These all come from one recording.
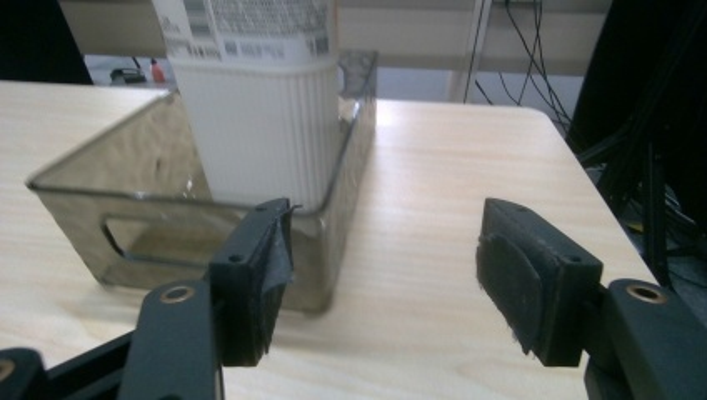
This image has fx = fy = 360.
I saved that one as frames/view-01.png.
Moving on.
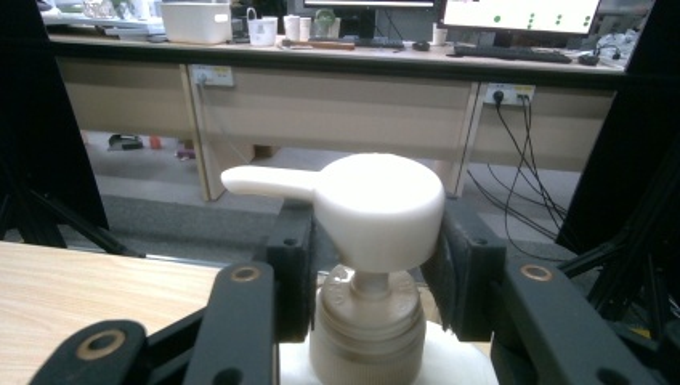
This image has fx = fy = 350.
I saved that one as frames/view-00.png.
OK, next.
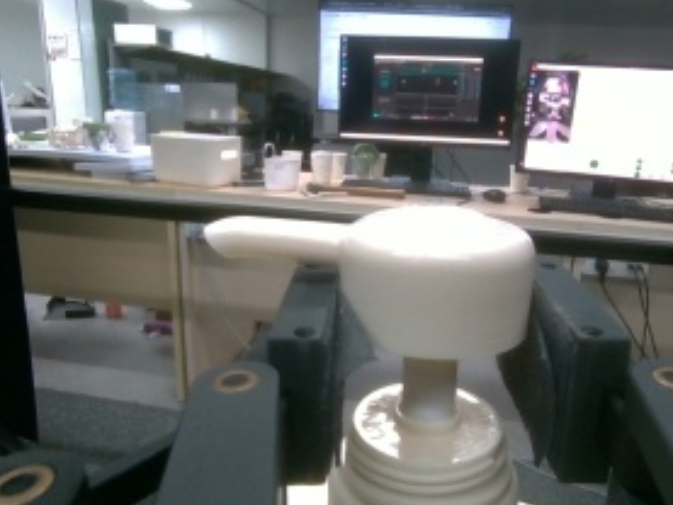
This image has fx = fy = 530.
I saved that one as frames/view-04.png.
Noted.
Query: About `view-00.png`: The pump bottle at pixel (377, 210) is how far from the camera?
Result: That's 7.8 centimetres.
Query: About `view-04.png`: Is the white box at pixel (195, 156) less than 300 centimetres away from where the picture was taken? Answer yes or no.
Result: yes
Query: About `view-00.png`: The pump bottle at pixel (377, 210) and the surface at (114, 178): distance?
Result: ~223.5 centimetres
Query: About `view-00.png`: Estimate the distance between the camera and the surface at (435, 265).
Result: The camera is 9.1 centimetres from the surface at (435, 265).
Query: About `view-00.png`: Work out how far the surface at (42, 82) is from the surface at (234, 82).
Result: Around 63.4 centimetres.
